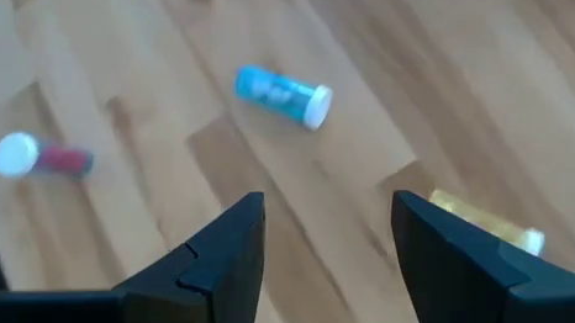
**In which direction, right or left, would the white cap at pixel (19, 146) travel across the frame if it were taken away from the middle?**
left

**If a cursor that belongs on the white cap at pixel (19, 146) sat on the blue bottle at pixel (301, 100) instead, which way would it be off, right or left?**
right

